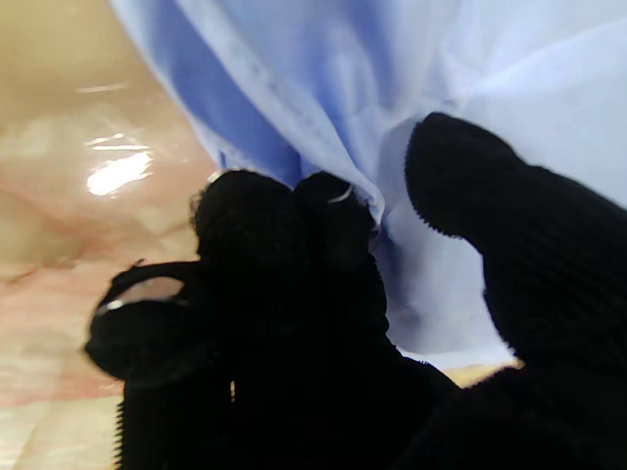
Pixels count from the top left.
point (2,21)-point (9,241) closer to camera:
point (2,21)
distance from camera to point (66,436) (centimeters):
28.4
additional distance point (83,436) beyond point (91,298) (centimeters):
13.7
